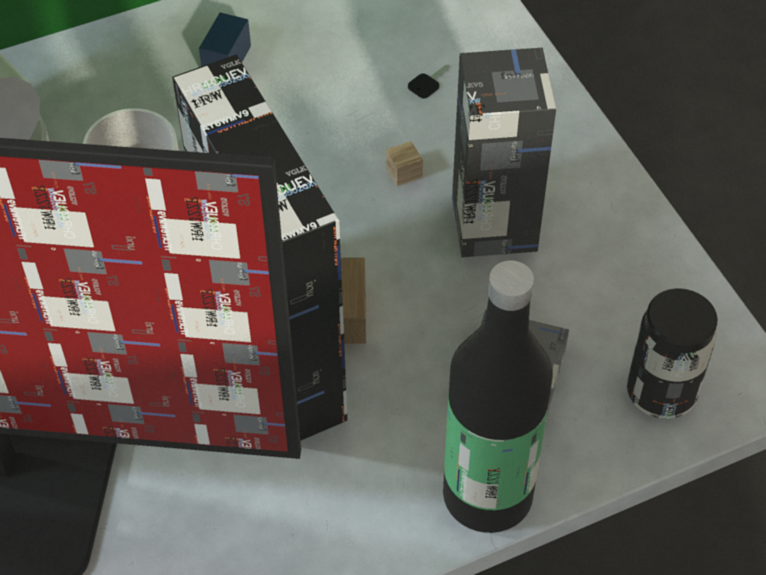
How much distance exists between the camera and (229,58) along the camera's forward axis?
1181 millimetres

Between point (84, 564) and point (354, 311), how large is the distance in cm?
31.6

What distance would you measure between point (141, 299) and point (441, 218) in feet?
1.583

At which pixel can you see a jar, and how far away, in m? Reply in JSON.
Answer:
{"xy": [672, 353], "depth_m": 1.231}

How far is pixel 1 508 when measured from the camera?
1.250 meters

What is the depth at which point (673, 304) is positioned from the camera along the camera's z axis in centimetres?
123.9

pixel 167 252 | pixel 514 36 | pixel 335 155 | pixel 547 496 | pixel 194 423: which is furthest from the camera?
pixel 514 36

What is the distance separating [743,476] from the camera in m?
2.050

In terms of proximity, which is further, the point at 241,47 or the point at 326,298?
the point at 241,47

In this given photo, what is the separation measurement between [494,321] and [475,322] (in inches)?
12.70

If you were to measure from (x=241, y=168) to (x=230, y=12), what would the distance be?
2.458 feet

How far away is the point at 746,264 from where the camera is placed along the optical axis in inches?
89.06

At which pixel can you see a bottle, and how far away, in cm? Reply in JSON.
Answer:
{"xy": [497, 409], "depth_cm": 109.5}

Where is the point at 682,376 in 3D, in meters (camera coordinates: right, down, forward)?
(0.247, 0.073, 1.249)

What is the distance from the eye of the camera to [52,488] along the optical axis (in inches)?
49.64

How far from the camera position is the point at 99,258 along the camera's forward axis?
985 mm

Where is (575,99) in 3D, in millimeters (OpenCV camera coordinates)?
(195, -191, 1534)

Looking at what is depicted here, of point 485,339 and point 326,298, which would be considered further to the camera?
point 326,298

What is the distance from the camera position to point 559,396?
132.4 centimetres
